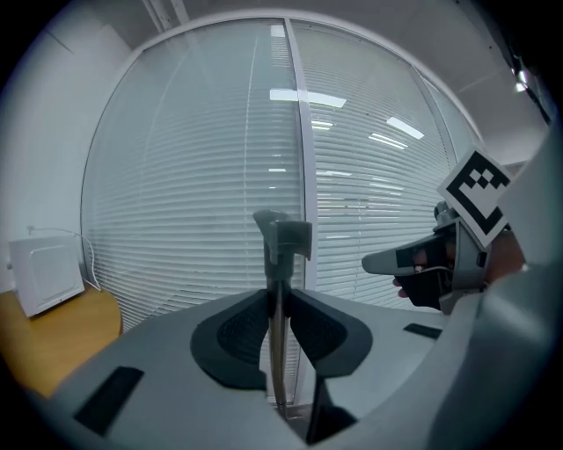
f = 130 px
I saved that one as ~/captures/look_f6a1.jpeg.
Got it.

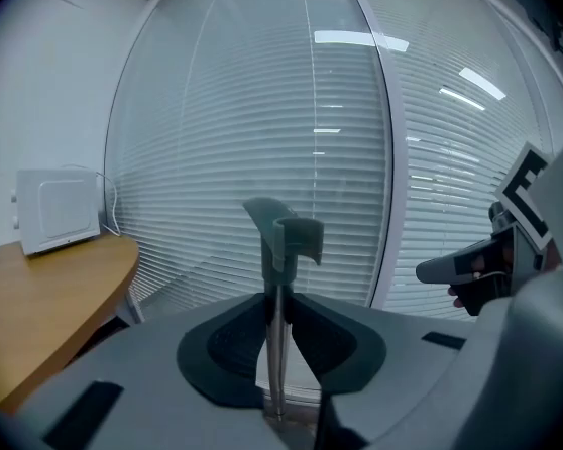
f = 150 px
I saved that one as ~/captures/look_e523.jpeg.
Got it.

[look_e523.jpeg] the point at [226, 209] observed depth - 14.0 inches
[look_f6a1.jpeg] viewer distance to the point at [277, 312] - 3.6 inches
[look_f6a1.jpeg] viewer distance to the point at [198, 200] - 12.6 inches
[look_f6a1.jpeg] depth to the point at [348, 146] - 13.6 inches
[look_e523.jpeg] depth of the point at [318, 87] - 10.3 inches
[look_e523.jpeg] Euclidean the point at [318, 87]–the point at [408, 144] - 9.1 inches
